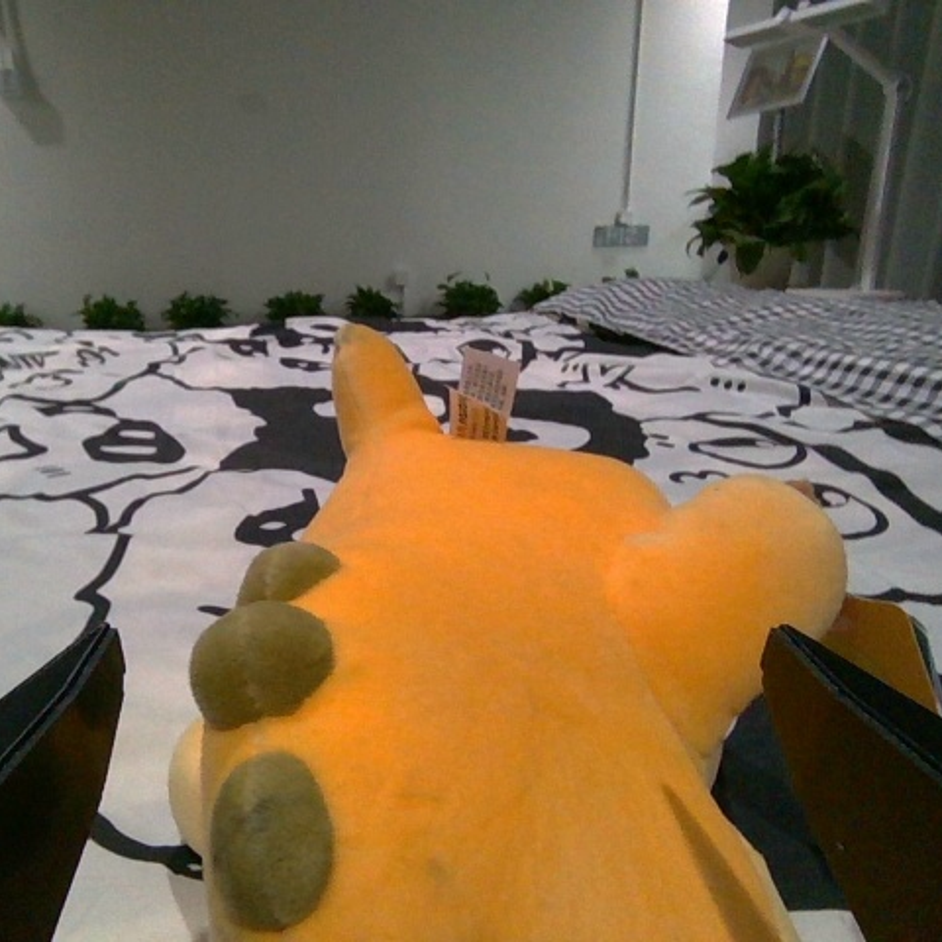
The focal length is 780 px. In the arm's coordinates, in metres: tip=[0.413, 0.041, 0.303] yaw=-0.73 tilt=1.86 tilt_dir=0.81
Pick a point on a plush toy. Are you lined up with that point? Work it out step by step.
Plush toy: at (530, 650)
Spot straight below the gripper: (442, 818)
Gap right in the picture ≈ 0.021 m
Gap up in the picture ≈ 0.040 m
Picture right, in the arm's axes = (cos(yaw), sin(yaw)) = (cos(-0.73), sin(-0.73)) = (0.745, -0.667)
Picture up, in the arm's axes = (-sin(yaw), cos(yaw)) = (0.667, 0.745)
Move = gap right · picture right + gap up · picture up = 0.021 · (0.745, -0.667) + 0.040 · (0.667, 0.745) = (0.042, 0.016) m
New position = tip + move = (0.413, 0.041) + (0.042, 0.016) = (0.455, 0.057) m
Distance to move = √(0.042² + 0.016²) = 0.045 m
Lined up (within 0.02 m)? 0.045 ≥ 0.02, so no
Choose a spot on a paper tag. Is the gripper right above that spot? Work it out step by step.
Paper tag: at (485, 393)
Spot straight below the gripper: (442, 818)
Gap right in the picture ≈ 0.034 m
Gap up in the picture ≈ 0.184 m
Picture right, in the arm's axes = (cos(yaw), sin(yaw)) = (cos(-0.73), sin(-0.73)) = (0.745, -0.667)
Picture up, in the arm's axes = (-sin(yaw), cos(yaw)) = (0.667, 0.745)
Move = gap right · picture right + gap up · picture up = 0.034 · (0.745, -0.667) + 0.184 · (0.667, 0.745) = (0.148, 0.114) m
New position = tip + move = (0.413, 0.041) + (0.148, 0.114) = (0.561, 0.155) m
Distance to move = √(0.148² + 0.114²) = 0.187 m
Lined up (within 0.02 m)? 0.187 ≥ 0.02, so no
